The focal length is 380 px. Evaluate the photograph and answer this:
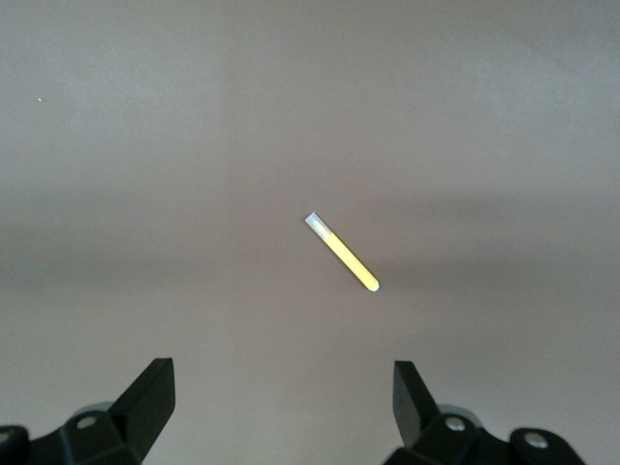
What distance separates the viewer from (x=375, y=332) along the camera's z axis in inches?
20.39

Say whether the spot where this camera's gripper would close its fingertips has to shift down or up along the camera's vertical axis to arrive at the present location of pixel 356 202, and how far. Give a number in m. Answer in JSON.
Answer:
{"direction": "up", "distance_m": 0.099}

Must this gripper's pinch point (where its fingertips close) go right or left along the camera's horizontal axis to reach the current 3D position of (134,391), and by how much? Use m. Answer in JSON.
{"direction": "left", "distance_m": 0.048}

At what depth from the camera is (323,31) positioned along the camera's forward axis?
416 mm

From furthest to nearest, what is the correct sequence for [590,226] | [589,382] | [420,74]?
[589,382] > [590,226] > [420,74]

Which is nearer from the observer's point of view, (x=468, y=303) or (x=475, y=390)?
(x=468, y=303)

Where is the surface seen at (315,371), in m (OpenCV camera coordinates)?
(0.004, 0.196, 0.534)

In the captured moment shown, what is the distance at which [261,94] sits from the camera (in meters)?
0.433

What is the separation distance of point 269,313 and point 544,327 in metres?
0.383

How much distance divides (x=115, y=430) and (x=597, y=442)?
72.6 centimetres

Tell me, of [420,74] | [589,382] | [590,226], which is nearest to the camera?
[420,74]

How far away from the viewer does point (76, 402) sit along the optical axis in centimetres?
54.4

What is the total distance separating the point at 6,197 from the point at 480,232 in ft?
1.968

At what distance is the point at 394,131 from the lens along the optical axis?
446 millimetres

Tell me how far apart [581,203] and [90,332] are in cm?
67.3

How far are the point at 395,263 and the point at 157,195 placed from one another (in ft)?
1.031

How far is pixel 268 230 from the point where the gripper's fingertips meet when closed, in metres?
0.323

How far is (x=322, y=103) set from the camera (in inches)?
17.19

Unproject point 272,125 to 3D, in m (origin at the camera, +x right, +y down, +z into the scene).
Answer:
(-0.047, -0.128, 0.443)

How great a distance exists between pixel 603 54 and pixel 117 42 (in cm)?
55.1

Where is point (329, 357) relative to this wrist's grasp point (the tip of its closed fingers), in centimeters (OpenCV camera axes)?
(3.5, 11.5, 36.4)

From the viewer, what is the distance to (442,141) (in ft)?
1.476

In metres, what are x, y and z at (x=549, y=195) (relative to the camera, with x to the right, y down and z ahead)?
(0.299, -0.049, 0.469)

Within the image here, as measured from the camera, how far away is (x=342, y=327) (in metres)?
0.516

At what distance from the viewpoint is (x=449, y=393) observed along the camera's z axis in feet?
1.793

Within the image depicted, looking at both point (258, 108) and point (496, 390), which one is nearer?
point (258, 108)

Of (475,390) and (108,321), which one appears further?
(475,390)
